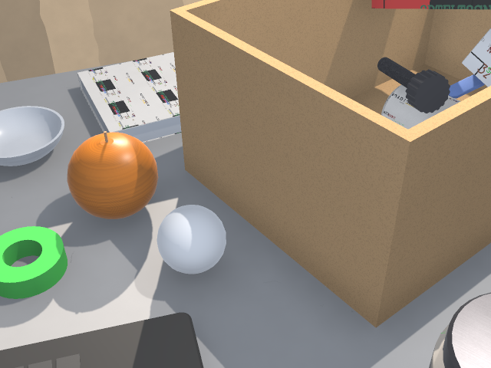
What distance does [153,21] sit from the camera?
3.215 feet

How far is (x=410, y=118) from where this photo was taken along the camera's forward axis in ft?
1.963

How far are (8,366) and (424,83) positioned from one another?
16.56 inches

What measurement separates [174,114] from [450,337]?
1.427 ft

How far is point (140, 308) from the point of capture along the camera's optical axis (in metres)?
0.478

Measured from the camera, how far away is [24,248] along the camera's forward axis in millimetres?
519

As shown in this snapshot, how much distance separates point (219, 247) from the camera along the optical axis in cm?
48.2

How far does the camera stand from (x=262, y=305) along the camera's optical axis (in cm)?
47.8

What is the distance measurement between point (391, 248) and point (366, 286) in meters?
0.051

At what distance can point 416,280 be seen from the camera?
18.29 inches

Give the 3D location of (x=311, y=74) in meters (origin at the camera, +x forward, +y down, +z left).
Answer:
(0.659, -0.119, -0.071)

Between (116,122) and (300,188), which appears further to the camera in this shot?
(116,122)

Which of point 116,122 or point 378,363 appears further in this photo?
point 116,122

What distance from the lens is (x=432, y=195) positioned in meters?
0.409

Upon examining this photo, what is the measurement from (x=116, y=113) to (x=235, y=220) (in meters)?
0.203

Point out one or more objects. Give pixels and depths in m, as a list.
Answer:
- bowl (28, 134): 0.669 m

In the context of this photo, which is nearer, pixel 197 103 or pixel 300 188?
pixel 300 188

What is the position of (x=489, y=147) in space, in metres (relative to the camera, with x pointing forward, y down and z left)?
(0.429, -0.026, -0.173)
